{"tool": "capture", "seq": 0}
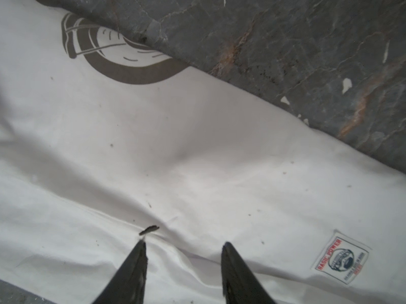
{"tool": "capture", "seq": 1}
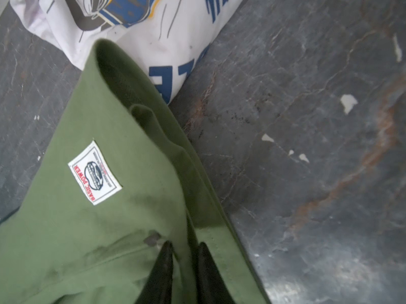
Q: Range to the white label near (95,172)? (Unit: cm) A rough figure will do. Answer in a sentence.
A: Measured from the camera, the white label near (95,172) is 13 cm away.
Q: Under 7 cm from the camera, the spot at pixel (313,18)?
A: No.
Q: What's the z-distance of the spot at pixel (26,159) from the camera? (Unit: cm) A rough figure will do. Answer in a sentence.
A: The z-distance from the camera to the spot at pixel (26,159) is 22 cm.
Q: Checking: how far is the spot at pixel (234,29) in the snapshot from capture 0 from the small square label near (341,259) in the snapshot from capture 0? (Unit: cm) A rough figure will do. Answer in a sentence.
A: The straight-line distance between the spot at pixel (234,29) in the snapshot from capture 0 and the small square label near (341,259) in the snapshot from capture 0 is 20 cm.
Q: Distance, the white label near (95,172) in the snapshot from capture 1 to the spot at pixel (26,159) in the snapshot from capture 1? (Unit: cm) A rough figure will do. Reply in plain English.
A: Straight-line distance, the white label near (95,172) in the snapshot from capture 1 to the spot at pixel (26,159) in the snapshot from capture 1: 19 cm.
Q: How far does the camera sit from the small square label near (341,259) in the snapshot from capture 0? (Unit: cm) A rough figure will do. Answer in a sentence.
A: The small square label near (341,259) in the snapshot from capture 0 appears at a camera distance of 16 cm.
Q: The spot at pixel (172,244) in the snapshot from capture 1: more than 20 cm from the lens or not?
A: No.
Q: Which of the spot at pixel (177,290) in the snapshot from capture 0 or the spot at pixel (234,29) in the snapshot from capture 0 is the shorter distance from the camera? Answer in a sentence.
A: From the camera's viewpoint, the closer of the spot at pixel (177,290) in the snapshot from capture 0 and the spot at pixel (234,29) in the snapshot from capture 0 is the spot at pixel (234,29) in the snapshot from capture 0.
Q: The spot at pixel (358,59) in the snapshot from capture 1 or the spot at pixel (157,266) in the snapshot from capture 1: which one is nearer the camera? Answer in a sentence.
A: Of the spot at pixel (358,59) in the snapshot from capture 1 and the spot at pixel (157,266) in the snapshot from capture 1, the one in front from the camera's view is the spot at pixel (157,266) in the snapshot from capture 1.
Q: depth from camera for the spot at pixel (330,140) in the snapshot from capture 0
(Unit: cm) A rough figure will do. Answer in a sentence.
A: The estimated depth of the spot at pixel (330,140) in the snapshot from capture 0 from the camera is 15 cm.
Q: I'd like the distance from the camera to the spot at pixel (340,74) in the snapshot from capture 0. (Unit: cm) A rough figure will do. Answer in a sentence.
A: From where the picture was taken, the spot at pixel (340,74) in the snapshot from capture 0 is about 15 cm away.
